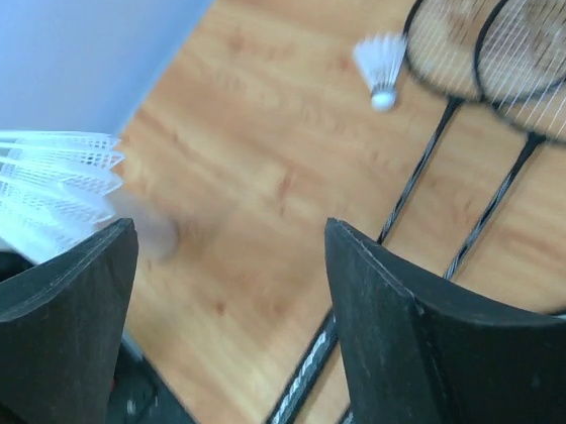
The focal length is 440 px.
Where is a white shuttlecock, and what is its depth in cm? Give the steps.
Location: (378, 53)
Endpoints: (379, 35), (379, 110)
Span in the image = 110 - 35 = 75 px
Actual span ≈ 9.1 cm
Distance from the camera = focal length × actual span / span in the image = 440 × 9.1 / 75 = 53.4 cm
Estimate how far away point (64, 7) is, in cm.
63.0
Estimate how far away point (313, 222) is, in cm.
51.4
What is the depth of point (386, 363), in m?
0.088
